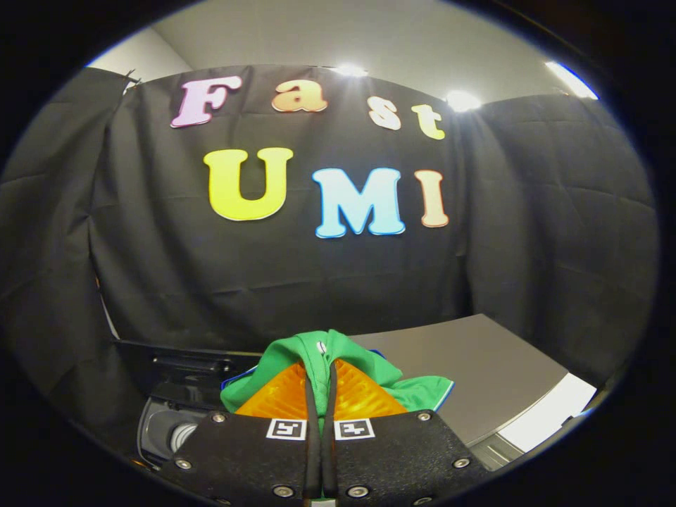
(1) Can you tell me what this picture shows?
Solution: A fisheye view shows a gripper with orange fingers and a piece of green fabric, in front of black curtains with colourful letters spelling "Fast UMI".
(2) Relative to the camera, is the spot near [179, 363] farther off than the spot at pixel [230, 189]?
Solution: nope
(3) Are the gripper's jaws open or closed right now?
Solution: The gripper looks closed, with its jaws pinching green fabric.
